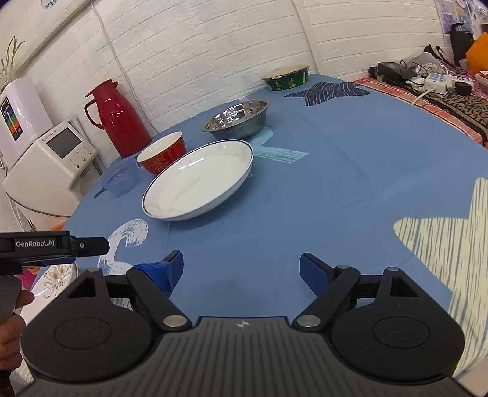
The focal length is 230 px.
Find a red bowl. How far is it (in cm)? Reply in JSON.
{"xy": [170, 148], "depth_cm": 39.1}
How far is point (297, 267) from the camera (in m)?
0.177
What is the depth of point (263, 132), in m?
0.419
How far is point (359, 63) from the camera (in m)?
0.711
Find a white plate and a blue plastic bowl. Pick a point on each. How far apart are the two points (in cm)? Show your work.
White plate: pixel (206, 177), depth ≈ 34.2 cm
Blue plastic bowl: pixel (122, 180), depth ≈ 42.7 cm
Difference in the image plane ≈ 19.5 cm
Depth difference = 42.7 - 34.2 = 8.5 cm
Total distance = sqrt(difference in the image plane^2 + depth difference^2) = sqrt(19.5^2 + 8.5^2) = 21.3 cm
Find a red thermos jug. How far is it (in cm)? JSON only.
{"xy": [122, 124], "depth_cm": 68.1}
